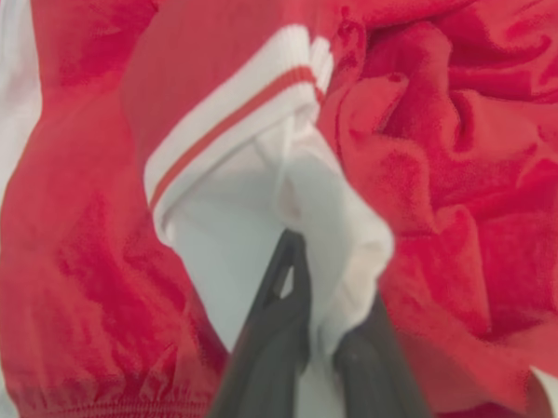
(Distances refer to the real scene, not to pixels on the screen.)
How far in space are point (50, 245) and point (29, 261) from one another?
0.01 m

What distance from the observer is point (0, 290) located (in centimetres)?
17.8

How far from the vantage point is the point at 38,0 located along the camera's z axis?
0.17 m

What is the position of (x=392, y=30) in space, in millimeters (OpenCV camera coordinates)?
(38, -60, 148)

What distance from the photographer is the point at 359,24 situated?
138 mm

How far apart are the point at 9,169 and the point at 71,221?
3.4 centimetres

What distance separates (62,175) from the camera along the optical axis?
0.18m

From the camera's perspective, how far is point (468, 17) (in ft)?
0.47

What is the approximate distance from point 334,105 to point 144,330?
103mm

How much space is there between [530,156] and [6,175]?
0.617 ft

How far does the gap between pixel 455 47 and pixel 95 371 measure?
0.552ft

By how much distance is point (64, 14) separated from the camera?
0.17 metres

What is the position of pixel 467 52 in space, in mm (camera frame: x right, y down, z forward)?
(64, -53, 149)

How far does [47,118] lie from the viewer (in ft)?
0.60

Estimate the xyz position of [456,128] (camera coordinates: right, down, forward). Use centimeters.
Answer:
(5.5, -2.5, 13.8)

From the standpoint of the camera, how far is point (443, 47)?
142mm

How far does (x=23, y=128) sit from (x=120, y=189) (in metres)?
0.05

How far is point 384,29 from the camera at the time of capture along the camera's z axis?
149mm
